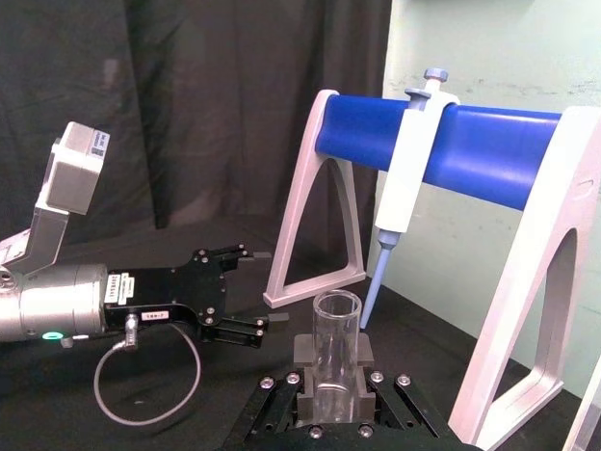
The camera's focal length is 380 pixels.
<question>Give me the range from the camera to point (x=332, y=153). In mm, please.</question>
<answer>about 433 millimeters</answer>
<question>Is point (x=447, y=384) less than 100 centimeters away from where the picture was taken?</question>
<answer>yes</answer>
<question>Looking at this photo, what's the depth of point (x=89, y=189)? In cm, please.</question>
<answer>about 22.3 centimeters</answer>
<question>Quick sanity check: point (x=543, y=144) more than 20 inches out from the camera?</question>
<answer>no</answer>
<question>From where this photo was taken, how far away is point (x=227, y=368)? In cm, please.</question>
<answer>about 39.9 centimeters</answer>
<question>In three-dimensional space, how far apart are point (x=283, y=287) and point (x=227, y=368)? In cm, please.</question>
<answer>about 15.7 centimeters</answer>
